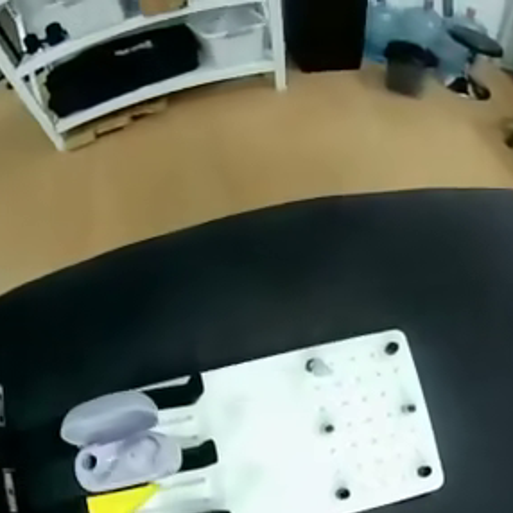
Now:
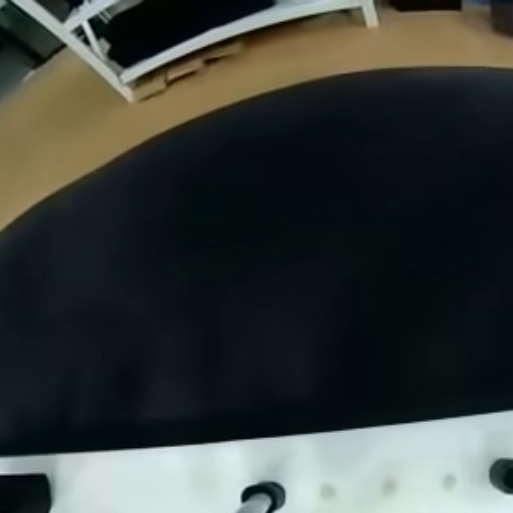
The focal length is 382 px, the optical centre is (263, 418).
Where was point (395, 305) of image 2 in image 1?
[344, 303]
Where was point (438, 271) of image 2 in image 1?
[358, 290]
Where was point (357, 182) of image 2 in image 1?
[326, 257]
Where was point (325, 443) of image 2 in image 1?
[329, 348]
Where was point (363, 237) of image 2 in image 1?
[330, 279]
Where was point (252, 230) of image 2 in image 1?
[286, 276]
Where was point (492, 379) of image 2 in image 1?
[381, 324]
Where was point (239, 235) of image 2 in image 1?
[281, 277]
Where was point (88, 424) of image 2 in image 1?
[213, 358]
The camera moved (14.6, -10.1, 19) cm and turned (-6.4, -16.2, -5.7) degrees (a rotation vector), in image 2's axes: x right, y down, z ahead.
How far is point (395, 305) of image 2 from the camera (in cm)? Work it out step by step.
Match in image 1: (344, 303)
Lens distortion: too large to triangulate
Depth by eye ≈ 12.4 cm
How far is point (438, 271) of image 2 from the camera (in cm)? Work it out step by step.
Match in image 1: (358, 290)
Lens distortion: too large to triangulate
Depth by eye ≈ 11.9 cm
